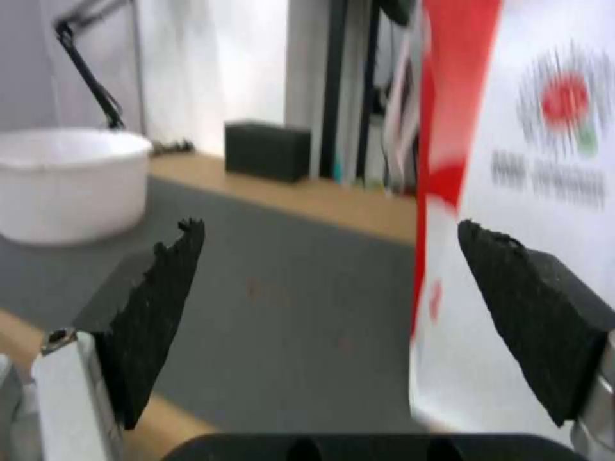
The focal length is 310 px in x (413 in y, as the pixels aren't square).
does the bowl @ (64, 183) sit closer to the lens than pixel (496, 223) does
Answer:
No.
